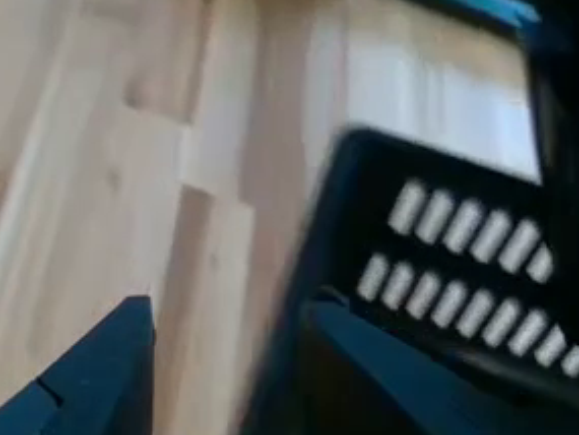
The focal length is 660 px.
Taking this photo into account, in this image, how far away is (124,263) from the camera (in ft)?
1.076

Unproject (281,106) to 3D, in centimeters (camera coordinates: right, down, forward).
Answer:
(-0.7, -7.0, 42.6)

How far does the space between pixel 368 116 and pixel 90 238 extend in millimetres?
216

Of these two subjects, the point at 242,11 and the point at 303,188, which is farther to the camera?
the point at 242,11

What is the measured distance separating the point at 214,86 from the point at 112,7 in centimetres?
8.1

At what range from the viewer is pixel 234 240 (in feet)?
1.198

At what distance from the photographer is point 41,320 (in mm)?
295

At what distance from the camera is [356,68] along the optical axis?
1.554ft

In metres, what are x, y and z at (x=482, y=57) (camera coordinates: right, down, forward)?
(0.145, -0.123, 0.544)

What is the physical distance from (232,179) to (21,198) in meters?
0.122

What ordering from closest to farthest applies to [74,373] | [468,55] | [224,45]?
[74,373]
[224,45]
[468,55]

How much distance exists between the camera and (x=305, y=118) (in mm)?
430

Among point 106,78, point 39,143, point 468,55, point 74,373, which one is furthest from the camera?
point 468,55

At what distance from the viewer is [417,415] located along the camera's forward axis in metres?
0.071

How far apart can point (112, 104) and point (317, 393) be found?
0.995 ft

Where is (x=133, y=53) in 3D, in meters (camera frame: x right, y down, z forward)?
(-0.095, -0.099, 0.390)

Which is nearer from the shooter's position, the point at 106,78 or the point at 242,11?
the point at 106,78

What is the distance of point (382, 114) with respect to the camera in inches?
18.29

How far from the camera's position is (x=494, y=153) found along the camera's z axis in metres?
0.499

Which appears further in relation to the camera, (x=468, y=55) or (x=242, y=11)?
(x=468, y=55)

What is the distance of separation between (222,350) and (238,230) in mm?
70

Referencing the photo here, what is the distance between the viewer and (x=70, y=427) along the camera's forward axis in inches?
2.39
